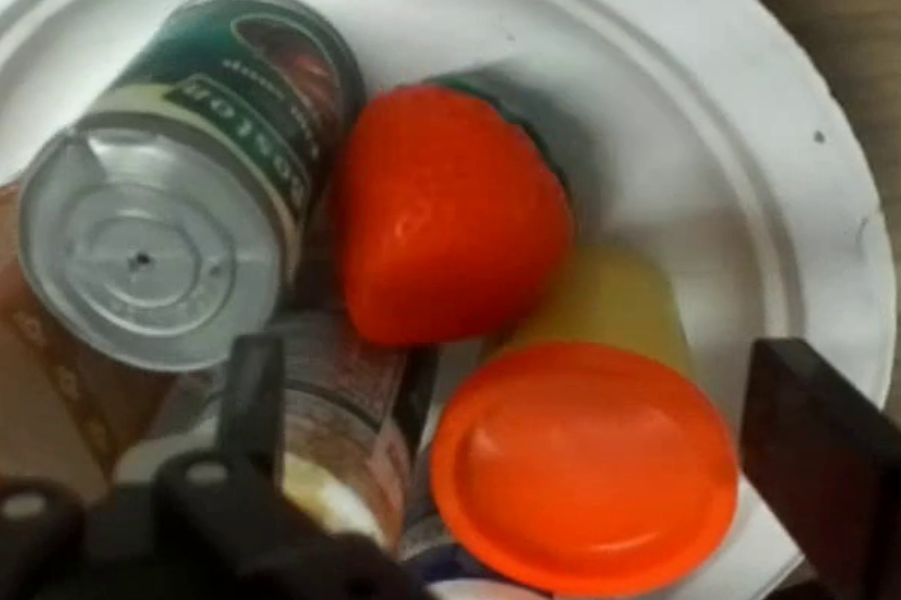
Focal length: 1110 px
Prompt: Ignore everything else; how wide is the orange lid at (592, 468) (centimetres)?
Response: 5.0

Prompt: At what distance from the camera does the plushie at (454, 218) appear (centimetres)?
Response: 17.9

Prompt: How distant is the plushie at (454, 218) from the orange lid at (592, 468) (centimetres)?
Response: 4.8

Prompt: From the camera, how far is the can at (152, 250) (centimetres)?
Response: 16.8

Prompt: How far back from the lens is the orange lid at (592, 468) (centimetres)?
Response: 18.5

